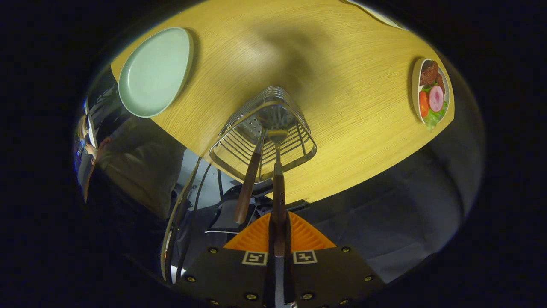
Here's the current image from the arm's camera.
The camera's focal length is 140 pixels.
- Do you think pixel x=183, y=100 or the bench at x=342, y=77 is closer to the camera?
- the bench at x=342, y=77
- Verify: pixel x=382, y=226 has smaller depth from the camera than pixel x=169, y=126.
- no
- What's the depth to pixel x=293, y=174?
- roughly 12.5 in
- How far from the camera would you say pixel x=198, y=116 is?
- roughly 8.2 in
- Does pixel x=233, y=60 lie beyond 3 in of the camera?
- yes
